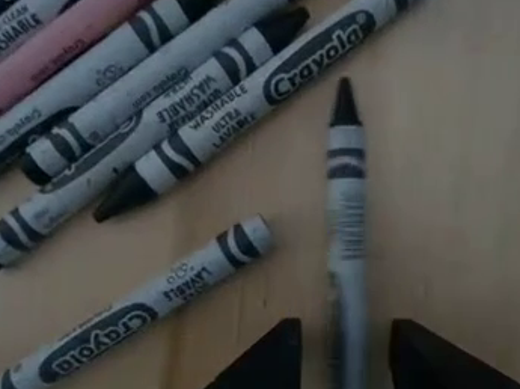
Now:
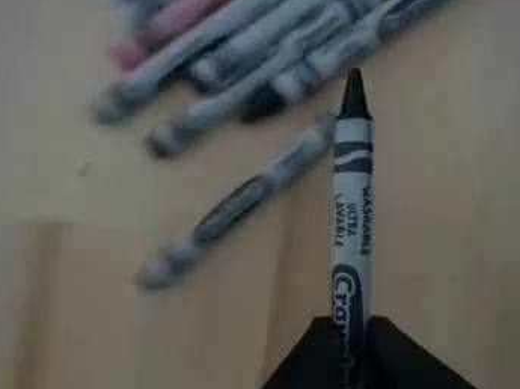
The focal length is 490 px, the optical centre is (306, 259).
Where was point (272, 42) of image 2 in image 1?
[130, 115]
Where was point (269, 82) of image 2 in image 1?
[131, 165]
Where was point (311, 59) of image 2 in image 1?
[182, 136]
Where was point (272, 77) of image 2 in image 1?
[134, 159]
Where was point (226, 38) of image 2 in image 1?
[71, 111]
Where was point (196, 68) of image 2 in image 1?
[34, 151]
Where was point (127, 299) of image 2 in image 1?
out of view
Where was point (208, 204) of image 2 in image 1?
[63, 325]
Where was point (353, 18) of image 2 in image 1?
[233, 80]
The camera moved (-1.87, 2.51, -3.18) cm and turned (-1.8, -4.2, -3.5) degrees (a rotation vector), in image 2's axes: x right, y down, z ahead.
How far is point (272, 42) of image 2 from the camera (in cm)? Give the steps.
Same point in image 1: (130, 115)
Lens distortion: small
With the camera's turn undone = (130, 115) rotated by (1.8, 4.2, 3.5) degrees = (177, 92)
Disparity in x = 177 - 272 = -95 px
Pixels from centre = 177 - 306 = -129 px
Depth = (focal length · move right - pixels from centre · move ahead) / disparity = (490 · (-1.87) - (-129) · (-3.18)) / (-95) = (-916.3 - 410.22) / (-95) = -1326.52 / (-95) = 14.0 cm
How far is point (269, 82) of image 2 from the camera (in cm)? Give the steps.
Same point in image 1: (131, 165)
Lens distortion: small
With the camera's turn undone = (131, 165) rotated by (1.8, 4.2, 3.5) degrees = (176, 142)
Disparity in x = 176 - 269 = -93 px
Pixels from centre = 176 - 306 = -130 px
Depth = (focal length · move right - pixels from centre · move ahead) / disparity = (490 · (-1.87) - (-130) · (-3.18)) / (-93) = (-916.3 - 413.4) / (-93) = -1329.7 / (-93) = 14.3 cm
